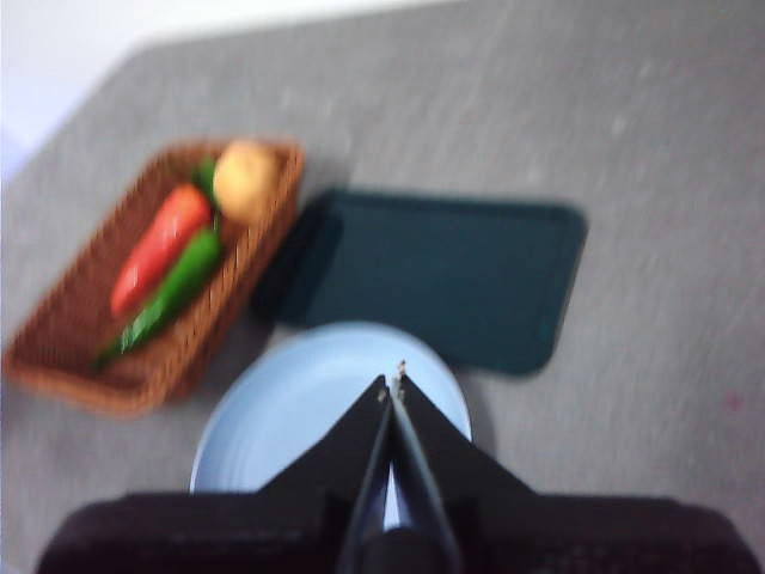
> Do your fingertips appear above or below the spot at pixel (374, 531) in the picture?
above
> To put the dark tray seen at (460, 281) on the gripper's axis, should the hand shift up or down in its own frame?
down
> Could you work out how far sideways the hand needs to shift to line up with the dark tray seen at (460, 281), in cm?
right 5.5 cm
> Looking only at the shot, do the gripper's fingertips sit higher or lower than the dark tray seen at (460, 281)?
lower
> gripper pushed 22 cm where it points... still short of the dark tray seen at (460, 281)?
yes
